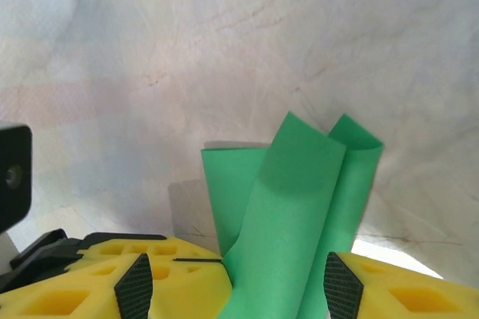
Right now, the green sheet @ (x=288, y=200) is 0.03 m from the gripper tips.
